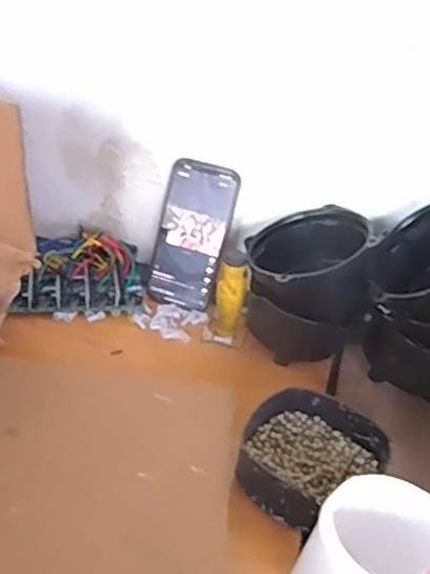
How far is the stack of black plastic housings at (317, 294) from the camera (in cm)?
70.2
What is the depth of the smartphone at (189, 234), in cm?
76.0
